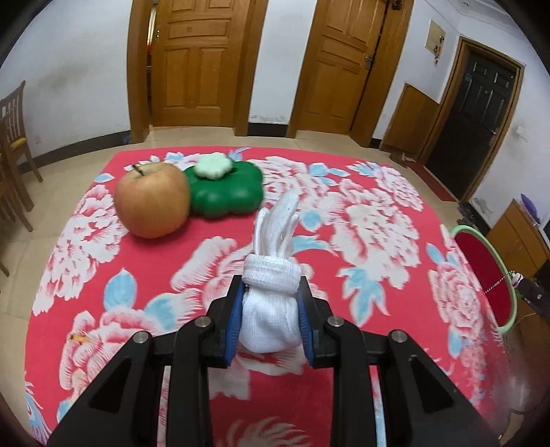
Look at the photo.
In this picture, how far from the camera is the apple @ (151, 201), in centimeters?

14 cm

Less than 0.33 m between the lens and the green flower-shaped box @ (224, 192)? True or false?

true

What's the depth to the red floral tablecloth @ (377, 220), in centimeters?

25 cm

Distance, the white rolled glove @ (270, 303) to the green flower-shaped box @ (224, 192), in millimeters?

129 mm

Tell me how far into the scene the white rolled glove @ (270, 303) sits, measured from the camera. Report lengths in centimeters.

10 cm

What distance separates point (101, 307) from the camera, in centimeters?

12 cm

